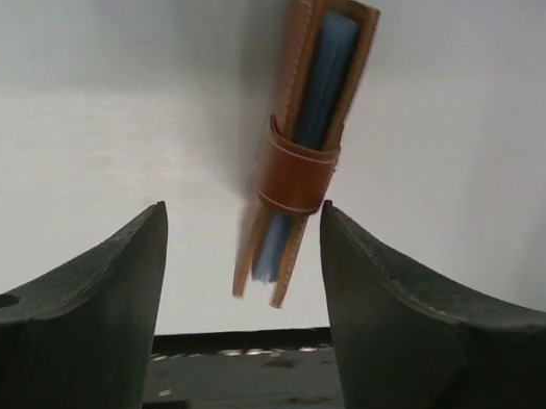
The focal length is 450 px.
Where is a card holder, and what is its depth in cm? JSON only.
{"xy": [330, 22], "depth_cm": 14.4}
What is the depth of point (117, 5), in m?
0.178
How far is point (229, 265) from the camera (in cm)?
24.2
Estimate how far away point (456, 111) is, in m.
0.223
